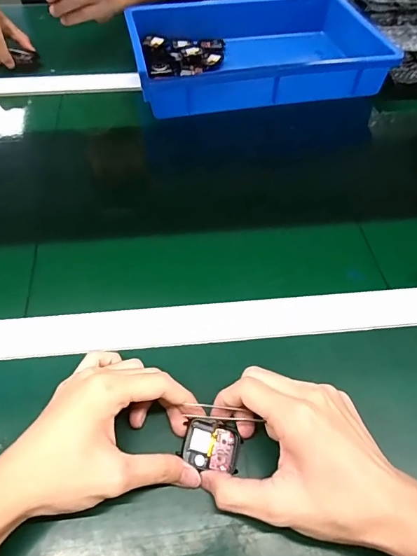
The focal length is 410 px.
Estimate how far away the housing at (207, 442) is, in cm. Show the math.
Edge pixels: (182, 446), (240, 446)
True span ~ 4.5 cm
Apparent span = 240 - 182 = 58 px
Depth = focal length * true span / apparent span = 410 * 4.5 / 58 = 31.8 cm
